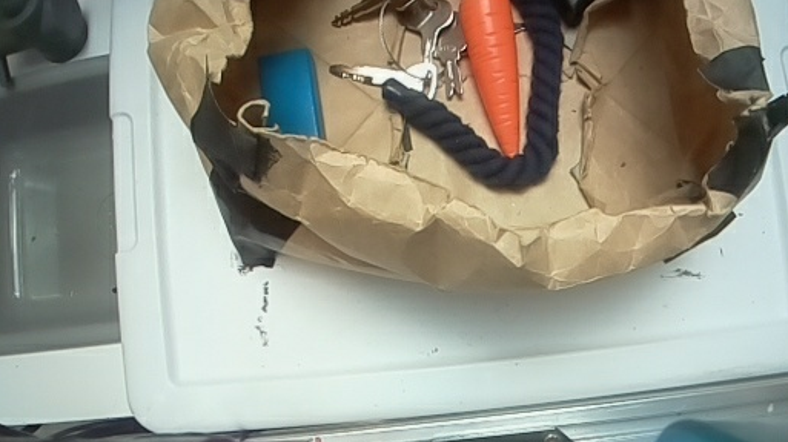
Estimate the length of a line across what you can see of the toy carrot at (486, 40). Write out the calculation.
Actual span ≈ 2.6 cm
Edge pixels: (466, 44), (514, 37)
Apparent span = √((514 - 466)² + (44 - 37)²) = 49 px
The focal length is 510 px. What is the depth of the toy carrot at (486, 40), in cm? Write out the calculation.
Distance from the camera = focal length · actual span / apparent span = 510 · 2.6 / 49 = 27.1 cm
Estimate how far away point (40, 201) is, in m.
0.297
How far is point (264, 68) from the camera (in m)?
0.279
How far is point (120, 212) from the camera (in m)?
0.291
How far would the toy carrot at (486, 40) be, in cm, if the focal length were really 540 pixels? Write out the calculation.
Distance from the camera = focal length · actual span / apparent span = 540 · 2.6 / 49 = 28.7 cm
